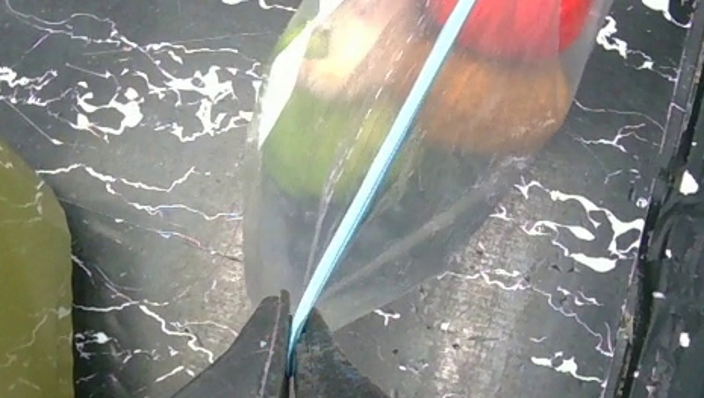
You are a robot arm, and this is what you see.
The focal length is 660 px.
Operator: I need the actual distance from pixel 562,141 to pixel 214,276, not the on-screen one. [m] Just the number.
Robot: 0.224
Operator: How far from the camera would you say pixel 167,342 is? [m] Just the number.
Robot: 0.359
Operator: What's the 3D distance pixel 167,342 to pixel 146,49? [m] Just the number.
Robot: 0.180
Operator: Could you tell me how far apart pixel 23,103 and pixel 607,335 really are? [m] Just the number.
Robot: 0.372
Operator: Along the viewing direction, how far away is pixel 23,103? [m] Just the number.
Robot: 0.385
